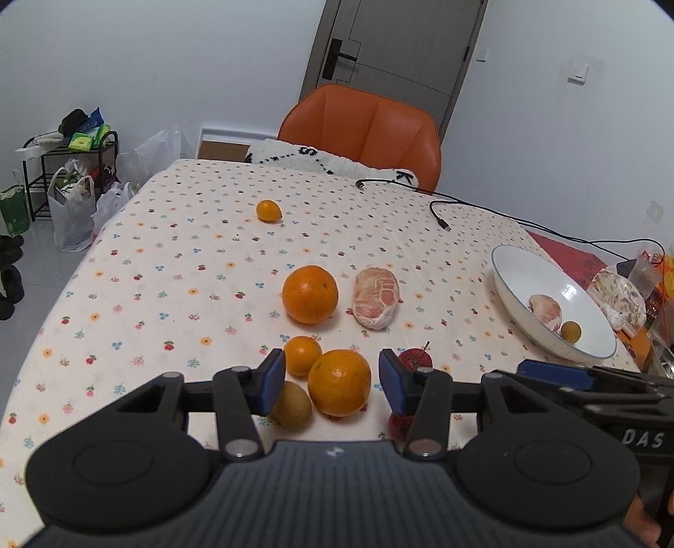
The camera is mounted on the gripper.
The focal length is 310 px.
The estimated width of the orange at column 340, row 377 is 3.5 cm.
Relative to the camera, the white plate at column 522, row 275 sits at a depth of 37.3 cm.
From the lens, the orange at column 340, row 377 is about 15.9 cm away.
